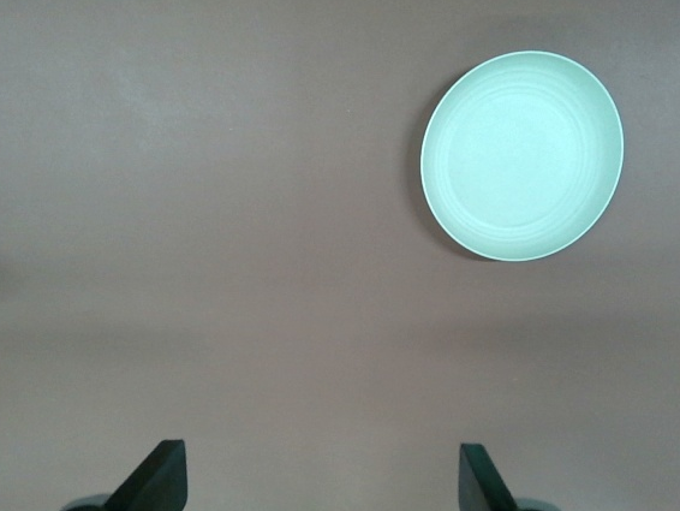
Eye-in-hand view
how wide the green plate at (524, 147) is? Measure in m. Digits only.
0.223

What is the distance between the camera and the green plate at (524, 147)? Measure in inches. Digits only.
20.6

